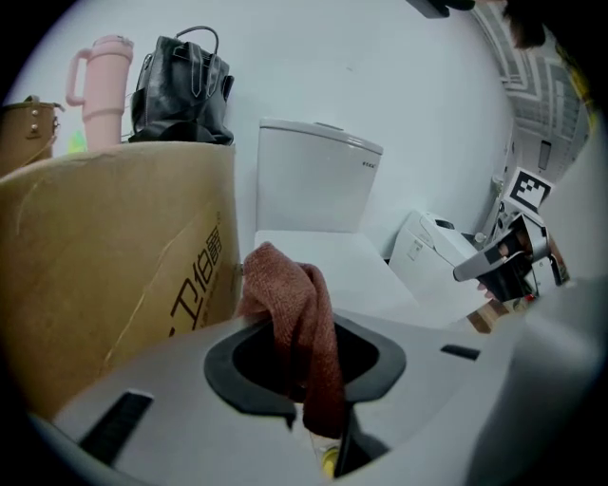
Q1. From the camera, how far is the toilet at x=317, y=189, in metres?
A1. ~0.381 metres.

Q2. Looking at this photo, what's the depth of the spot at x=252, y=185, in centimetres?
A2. ~52.2 centimetres.

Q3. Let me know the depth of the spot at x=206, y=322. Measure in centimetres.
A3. ~23.7 centimetres.

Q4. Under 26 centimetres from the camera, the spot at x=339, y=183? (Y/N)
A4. N.

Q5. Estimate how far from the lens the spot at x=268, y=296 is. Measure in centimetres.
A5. ~7.6 centimetres.

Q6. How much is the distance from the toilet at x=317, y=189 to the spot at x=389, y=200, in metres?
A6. ~0.565 metres.

